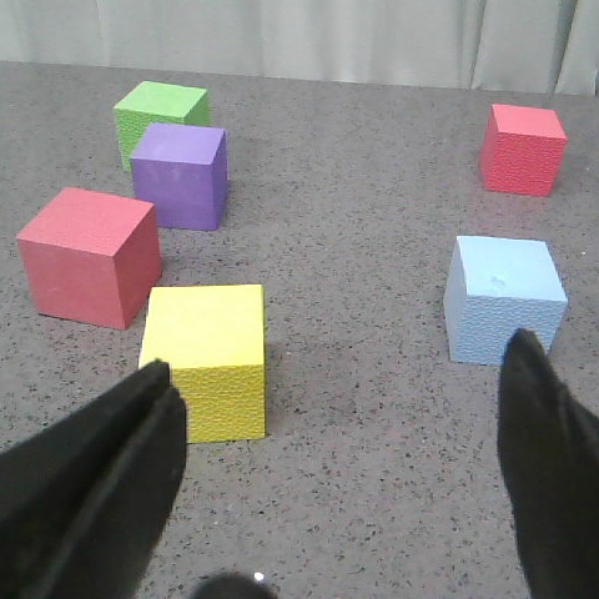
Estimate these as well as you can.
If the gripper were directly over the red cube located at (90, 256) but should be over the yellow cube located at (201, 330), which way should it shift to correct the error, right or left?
Right.

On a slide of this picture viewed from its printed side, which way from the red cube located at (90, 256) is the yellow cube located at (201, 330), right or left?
Right.

